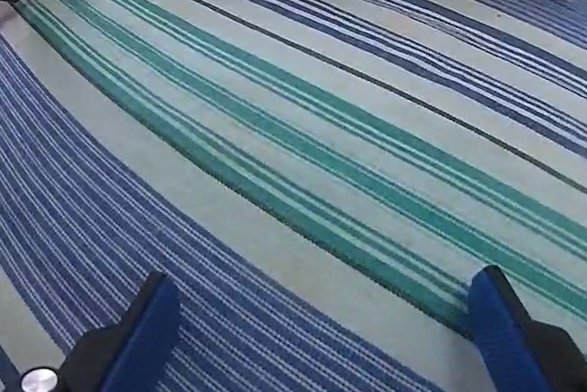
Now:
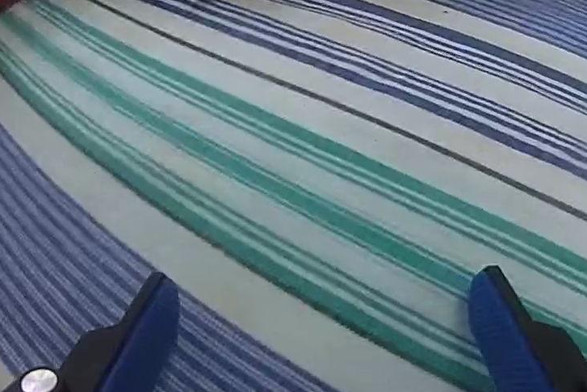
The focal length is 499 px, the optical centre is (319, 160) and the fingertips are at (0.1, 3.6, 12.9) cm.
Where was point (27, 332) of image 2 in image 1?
[73, 299]
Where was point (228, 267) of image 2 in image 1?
[295, 242]
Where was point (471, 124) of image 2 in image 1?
[527, 122]
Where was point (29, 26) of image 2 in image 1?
out of view
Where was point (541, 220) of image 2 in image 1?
out of view
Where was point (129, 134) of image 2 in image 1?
[186, 104]
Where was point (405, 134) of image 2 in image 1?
[466, 126]
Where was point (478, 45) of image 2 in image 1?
[530, 49]
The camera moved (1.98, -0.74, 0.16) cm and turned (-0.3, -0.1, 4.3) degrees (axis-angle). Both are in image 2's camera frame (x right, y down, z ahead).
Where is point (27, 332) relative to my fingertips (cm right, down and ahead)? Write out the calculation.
Same point in image 1: (73, 299)
Lens distortion: too large to triangulate
Depth by eye: about 12.0 cm
Right of the camera: about -8.5 cm
Down from the camera: about 5.0 cm
Offset = (right, down, depth) - fingertips = (-8.5, 5.0, 12.0) - (0.1, 3.6, 12.9) = (-8.6, 1.4, -0.9) cm
Would closing now pinch that exact spot? no
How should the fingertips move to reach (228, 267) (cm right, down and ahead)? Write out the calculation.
Same point in image 1: (295, 242)
Lens distortion: small
Without the rotation = (295, 242) rotated by (0.3, 0.1, -4.3) degrees = (302, 241)
Disparity in x = 302 - 228 = 74 px
Pixels from centre = 302 - 319 = -17 px
Depth = (focal length * move right - pixels from centre * move ahead) / disparity = (499 * 1.98 - (-17) * 0.16) / 74 = (988.02 - (-2.72)) / 74 = 990.74 / 74 = 13.4 cm
Right of the camera = (x - centre x) * depth / focal length = (228 - 319) * 13.4 / 499 = -2.4 cm
Down from the camera = (y - centre y) * depth / focal length = (267 - 160) * 13.4 / 499 = 2.9 cm
Offset = (right, down, depth) - fingertips = (-2.4, 2.9, 13.4) - (0.1, 3.6, 12.9) = (-2.5, -0.7, 0.5) cm
Would closing now pinch that exact spot? maybe
